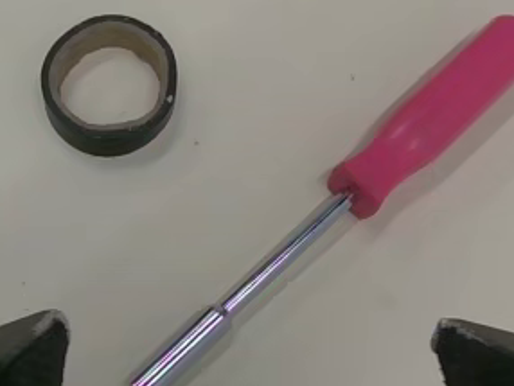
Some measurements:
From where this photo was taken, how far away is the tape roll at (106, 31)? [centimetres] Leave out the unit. 22.1
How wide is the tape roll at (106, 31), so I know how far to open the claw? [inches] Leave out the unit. 1.6
